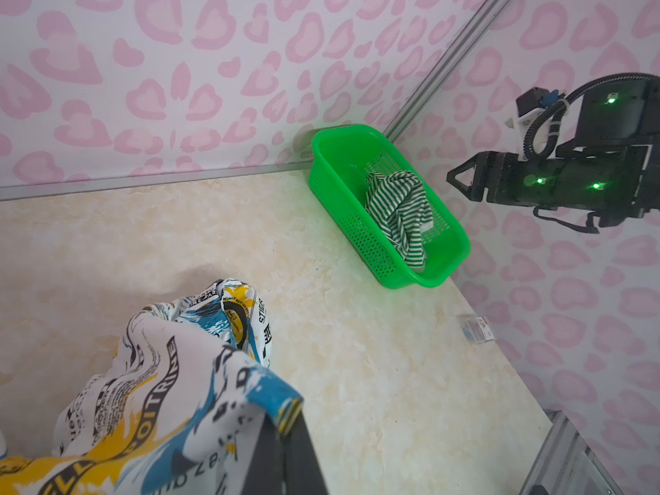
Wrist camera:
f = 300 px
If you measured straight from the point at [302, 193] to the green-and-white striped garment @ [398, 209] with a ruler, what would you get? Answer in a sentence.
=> The distance from the point at [302, 193] to the green-and-white striped garment @ [398, 209] is 8.1 inches.
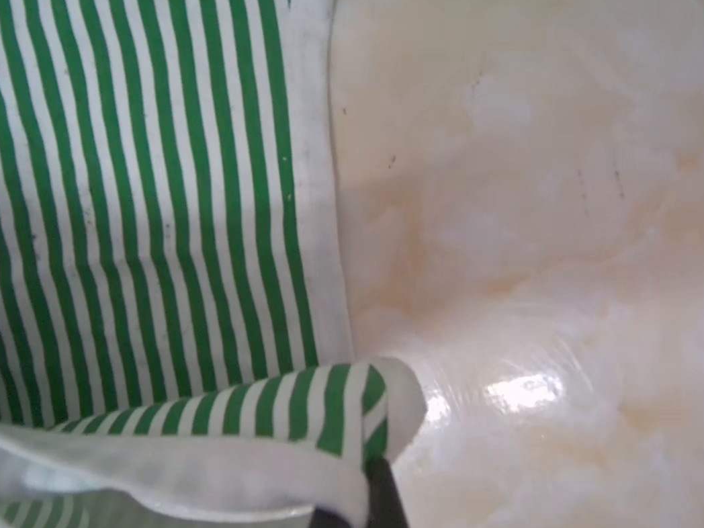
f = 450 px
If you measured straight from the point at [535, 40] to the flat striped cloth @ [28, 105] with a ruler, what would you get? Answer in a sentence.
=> The distance from the point at [535, 40] to the flat striped cloth @ [28, 105] is 6.3 inches.
